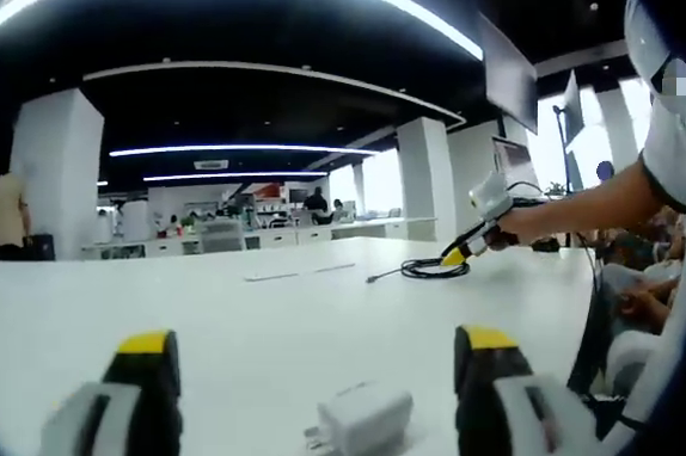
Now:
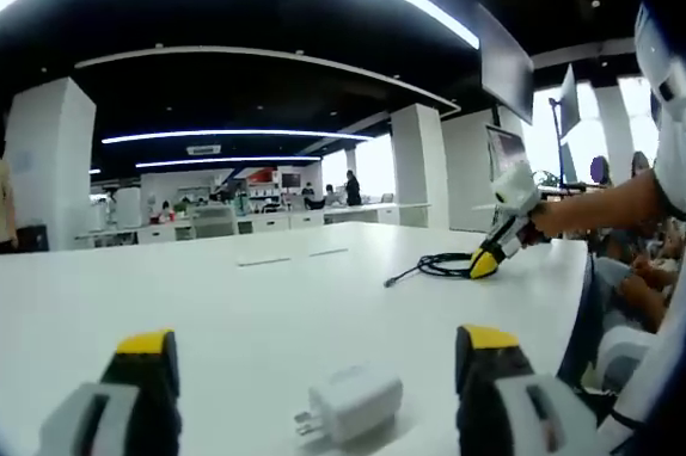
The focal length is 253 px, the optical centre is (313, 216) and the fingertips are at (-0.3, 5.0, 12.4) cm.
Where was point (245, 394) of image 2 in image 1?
[251, 408]
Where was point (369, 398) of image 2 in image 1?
[378, 414]
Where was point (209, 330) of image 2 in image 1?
[215, 344]
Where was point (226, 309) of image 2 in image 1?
[232, 325]
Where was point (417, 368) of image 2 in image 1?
[425, 382]
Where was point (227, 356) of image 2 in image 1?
[233, 370]
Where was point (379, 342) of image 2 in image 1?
[387, 357]
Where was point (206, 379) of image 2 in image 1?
[211, 392]
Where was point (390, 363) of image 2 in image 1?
[397, 379]
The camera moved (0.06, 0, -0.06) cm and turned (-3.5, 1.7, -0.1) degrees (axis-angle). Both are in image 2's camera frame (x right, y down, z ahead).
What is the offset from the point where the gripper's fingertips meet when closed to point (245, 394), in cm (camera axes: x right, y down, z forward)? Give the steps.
In image 1: (251, 408)
Lens distortion: too large to triangulate
Estimated depth ≈ 14.9 cm
Right of the camera ≈ -5.1 cm
Down from the camera ≈ 13.3 cm
From the fingertips = (right, down, depth) - fingertips = (-5.1, 13.3, 14.9) - (-0.3, 5.0, 12.4) = (-4.8, 8.3, 2.5) cm
Is that point where the fingertips would close? no
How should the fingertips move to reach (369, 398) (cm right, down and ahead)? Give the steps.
In image 1: (378, 414)
Lens distortion: too large to triangulate
Estimated depth ≈ 9.9 cm
Right of the camera ≈ 2.7 cm
Down from the camera ≈ 9.0 cm
From the fingertips = (right, down, depth) - fingertips = (2.7, 9.0, 9.9) - (-0.3, 5.0, 12.4) = (3.0, 4.0, -2.5) cm
Is that point where the fingertips would close? no
